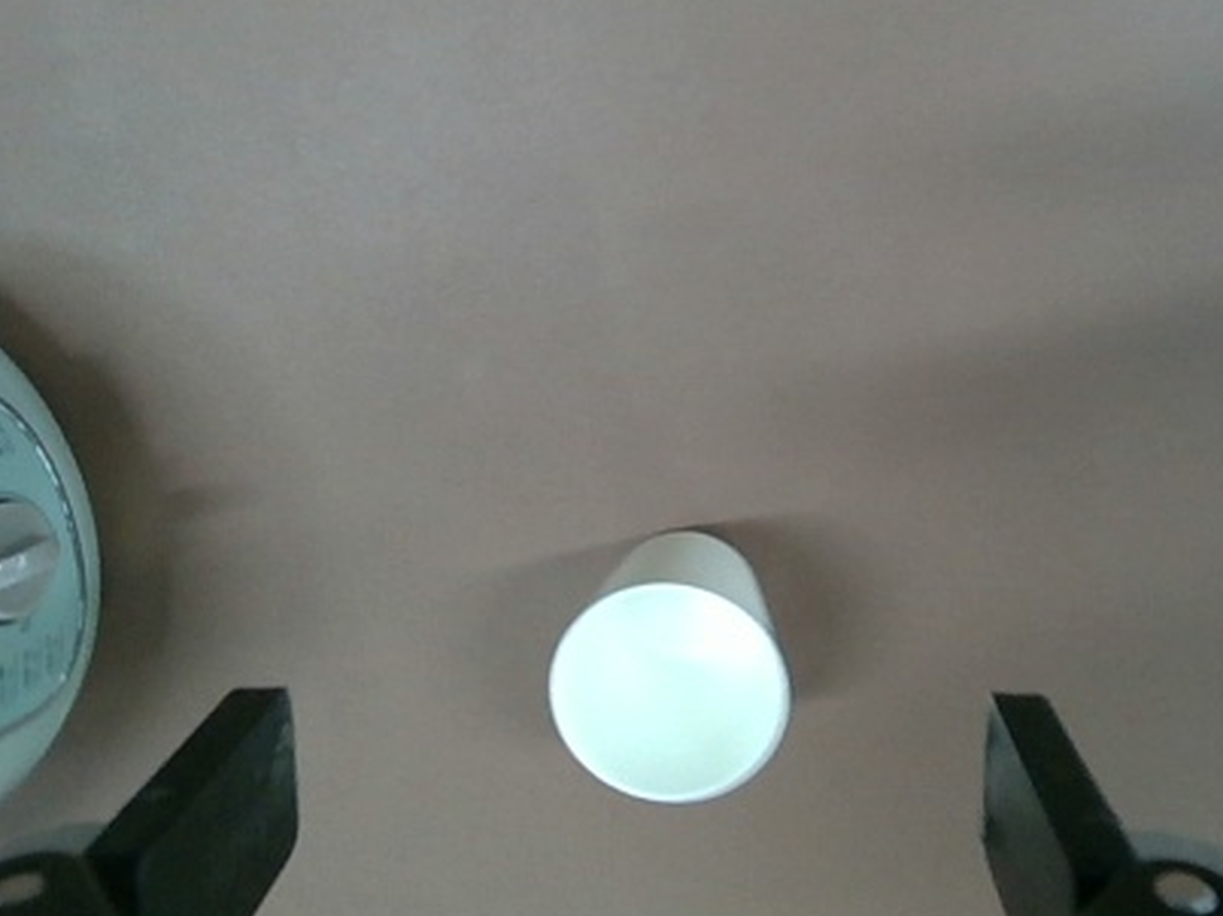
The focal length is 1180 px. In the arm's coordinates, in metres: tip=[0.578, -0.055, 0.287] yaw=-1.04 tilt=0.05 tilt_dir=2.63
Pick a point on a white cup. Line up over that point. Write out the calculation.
White cup: at (666, 677)
Where the gripper would land: (722, 387)
Error right in the image ≈ -0.017 m
Error up in the image ≈ -0.082 m
Image right, in the arm's axes = (cos(yaw), sin(yaw)) = (cos(-1.04), sin(-1.04)) = (0.506, -0.862)
Image up, in the arm's axes = (-sin(yaw), cos(yaw)) = (0.862, 0.506)
Move = error right * image right + error up * image up = -0.017 * (0.506, -0.862) + (-0.082) * (0.862, 0.506) = (-0.079, -0.027) m
Target = tip + move = (0.578, -0.055) + (-0.079, -0.027) = (0.499, -0.082) m
Length of the move = sqrt((-0.079)^2 + (-0.027)^2) = 0.083 m
Lined up to begin with (within 0.02 m)? 0.083 >= 0.02, so no
